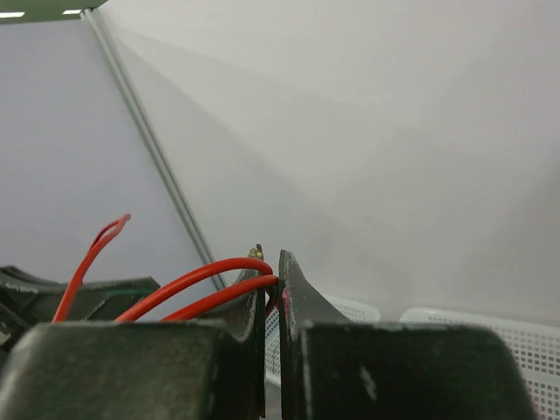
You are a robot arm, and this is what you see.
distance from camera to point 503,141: 56.1 centimetres
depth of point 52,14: 80.3 centimetres
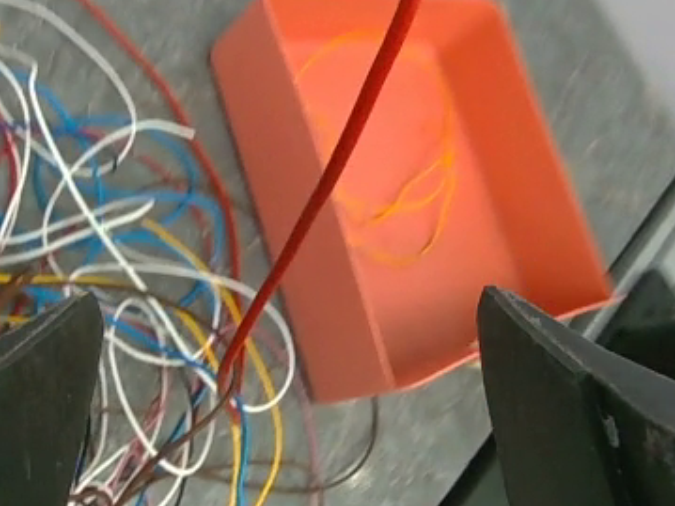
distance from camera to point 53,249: 29.7 centimetres
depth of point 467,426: 41.8 centimetres
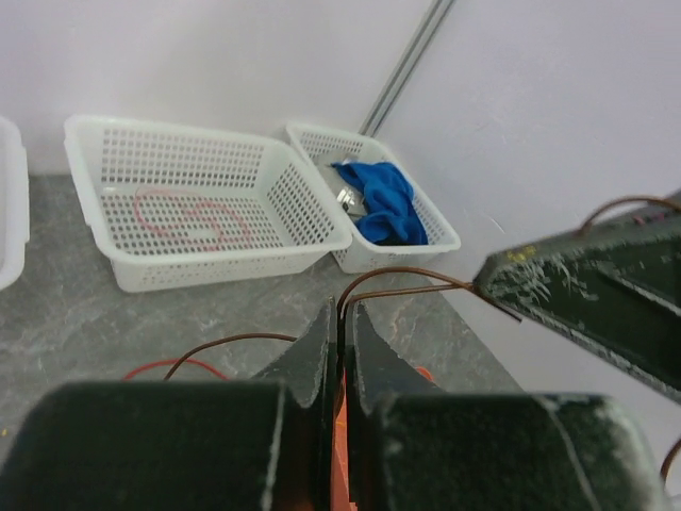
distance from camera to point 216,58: 62.7 centimetres
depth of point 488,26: 74.5 centimetres
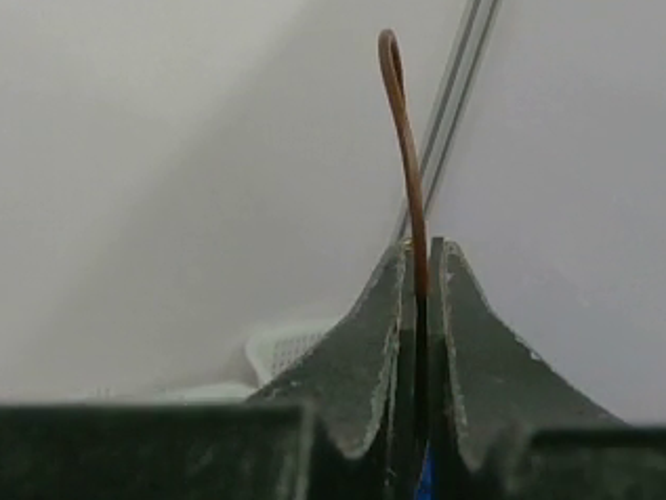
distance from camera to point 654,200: 84.4 centimetres
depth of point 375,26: 90.0 centimetres
